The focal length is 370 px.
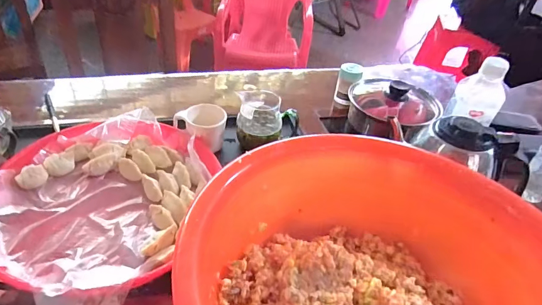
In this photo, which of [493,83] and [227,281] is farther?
[493,83]

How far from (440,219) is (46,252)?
53.7 centimetres

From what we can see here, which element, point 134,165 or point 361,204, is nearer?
point 361,204

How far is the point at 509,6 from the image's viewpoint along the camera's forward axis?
206.7 cm

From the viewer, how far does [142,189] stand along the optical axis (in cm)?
60.0

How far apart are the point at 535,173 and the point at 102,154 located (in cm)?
73.5

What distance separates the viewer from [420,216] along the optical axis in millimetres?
536

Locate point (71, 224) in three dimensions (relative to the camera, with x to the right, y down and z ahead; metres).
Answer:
(-0.302, 0.110, 0.530)

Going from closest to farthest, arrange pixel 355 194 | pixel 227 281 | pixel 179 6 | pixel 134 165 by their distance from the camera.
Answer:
pixel 227 281
pixel 355 194
pixel 134 165
pixel 179 6

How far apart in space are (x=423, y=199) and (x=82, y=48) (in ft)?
4.350

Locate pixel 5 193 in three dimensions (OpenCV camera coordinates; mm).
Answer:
(-418, 65, 539)

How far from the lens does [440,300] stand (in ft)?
1.503

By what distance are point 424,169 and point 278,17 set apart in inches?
68.74

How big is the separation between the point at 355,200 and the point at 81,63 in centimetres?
125.2

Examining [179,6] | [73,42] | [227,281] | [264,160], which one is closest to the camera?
[227,281]

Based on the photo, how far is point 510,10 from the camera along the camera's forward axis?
6.835 ft

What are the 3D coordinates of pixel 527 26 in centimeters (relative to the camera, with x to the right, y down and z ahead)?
(138.0, -69.2, 222.7)

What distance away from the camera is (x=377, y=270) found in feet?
1.464

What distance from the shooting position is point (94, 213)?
21.89 inches

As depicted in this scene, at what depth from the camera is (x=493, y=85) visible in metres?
0.605

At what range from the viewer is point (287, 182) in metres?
0.522

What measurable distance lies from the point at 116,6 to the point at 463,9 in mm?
1847

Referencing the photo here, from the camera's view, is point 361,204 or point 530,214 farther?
point 361,204
